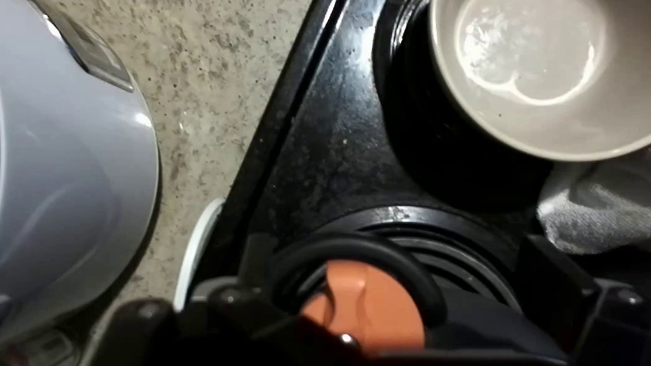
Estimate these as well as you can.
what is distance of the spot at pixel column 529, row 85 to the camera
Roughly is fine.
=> 0.32 meters
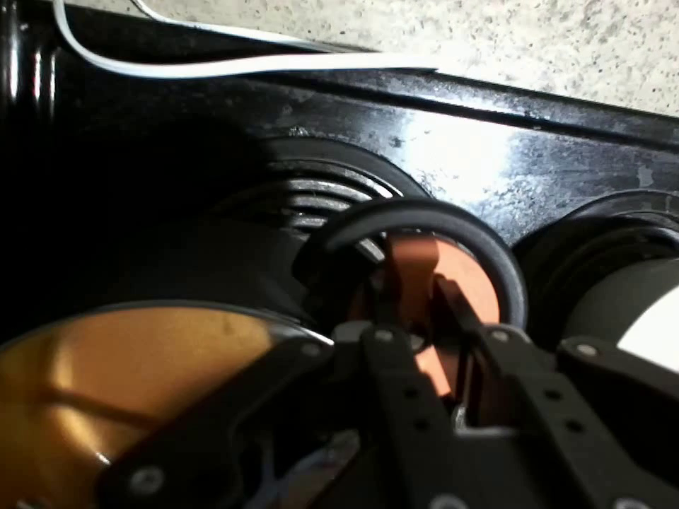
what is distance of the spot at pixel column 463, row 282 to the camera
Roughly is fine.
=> 0.17 meters
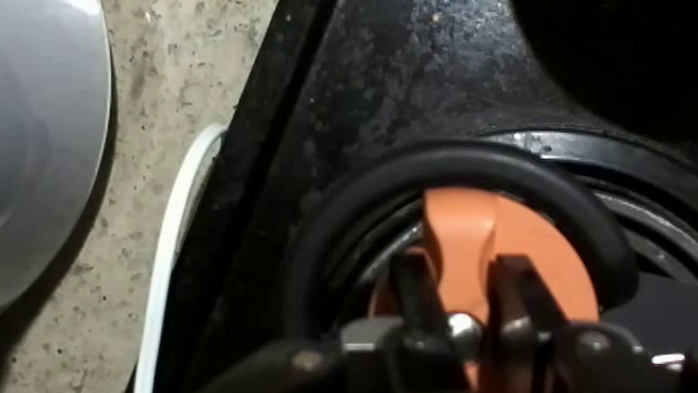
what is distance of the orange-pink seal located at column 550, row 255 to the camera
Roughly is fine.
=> 0.17 meters
